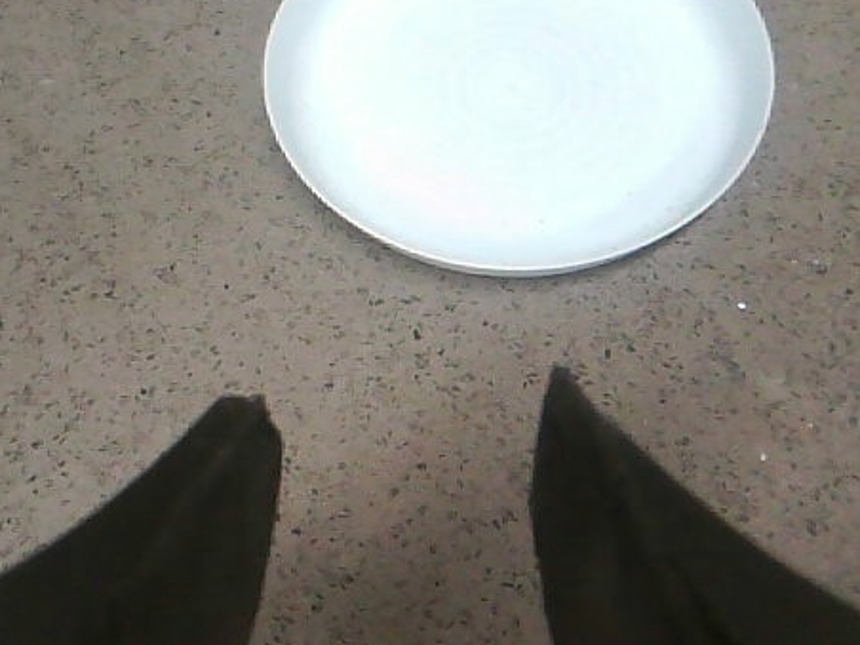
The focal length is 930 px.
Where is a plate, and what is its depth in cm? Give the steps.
Pixel: (522, 73)
Edge pixels: (265, 79), (773, 79)
Size in the image = 773 − 265 = 508 px
Real size ≈ 18.2 cm
Distance from the camera = focal length × real size ÷ size in the image = 930 × 18.2 ÷ 508 = 33.3 cm
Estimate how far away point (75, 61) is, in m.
0.380
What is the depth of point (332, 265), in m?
0.323
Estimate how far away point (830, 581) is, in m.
0.261
